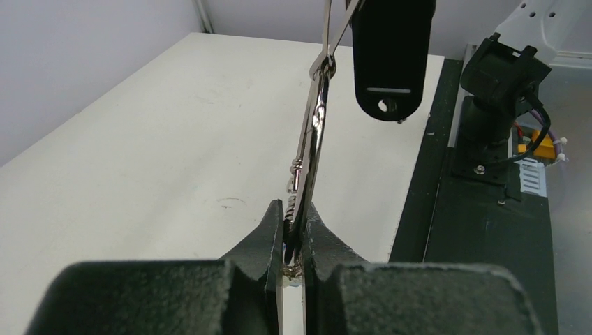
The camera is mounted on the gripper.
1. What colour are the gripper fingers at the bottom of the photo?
Black
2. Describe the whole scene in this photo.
A dark gripper at the bottom of the view holds a shiny, silvery metal object upright above a pale flat surface. A black part with a round hole hangs down at the top. On the right, a black mechanical base with cables stands on a dark strip beside a grey area.
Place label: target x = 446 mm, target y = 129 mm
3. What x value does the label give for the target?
The label gives a target x of 446 mm.
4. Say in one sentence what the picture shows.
A close-up view from a gripper shows its dark fingers holding a shiny metal object over a pale surface, with robotic equipment off to the right.
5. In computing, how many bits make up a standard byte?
A standard byte is made up of eight bits.
6. Between the table seen at [160, 153] and the spot at [88, 49], what's closest to the camera?
The table seen at [160, 153]
